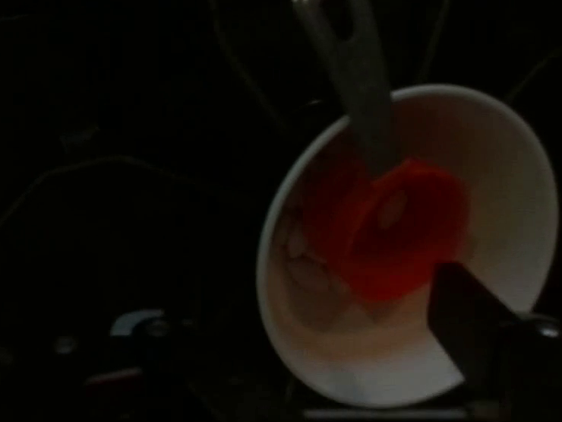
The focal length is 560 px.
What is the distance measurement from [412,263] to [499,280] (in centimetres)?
3.0

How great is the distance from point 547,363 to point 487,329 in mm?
28

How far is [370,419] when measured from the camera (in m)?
0.10

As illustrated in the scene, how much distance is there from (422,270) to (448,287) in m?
0.06

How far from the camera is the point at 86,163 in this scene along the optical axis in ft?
0.71

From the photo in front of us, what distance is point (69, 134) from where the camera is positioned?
0.23 meters

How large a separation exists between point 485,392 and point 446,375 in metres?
0.07

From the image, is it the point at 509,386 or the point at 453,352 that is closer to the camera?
the point at 509,386

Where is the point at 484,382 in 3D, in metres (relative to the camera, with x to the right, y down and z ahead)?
(0.048, 0.041, 0.139)

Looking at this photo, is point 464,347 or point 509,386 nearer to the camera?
point 509,386

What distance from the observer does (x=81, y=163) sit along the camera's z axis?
0.22m

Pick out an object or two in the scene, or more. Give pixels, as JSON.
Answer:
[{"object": "grey handle", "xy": [356, 58]}]

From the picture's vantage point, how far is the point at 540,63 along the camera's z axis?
11.49 inches

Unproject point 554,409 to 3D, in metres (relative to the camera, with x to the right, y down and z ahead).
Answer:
(0.043, 0.032, 0.093)

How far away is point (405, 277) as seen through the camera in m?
0.21

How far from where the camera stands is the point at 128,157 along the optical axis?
0.723ft

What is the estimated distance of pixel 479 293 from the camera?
0.478ft
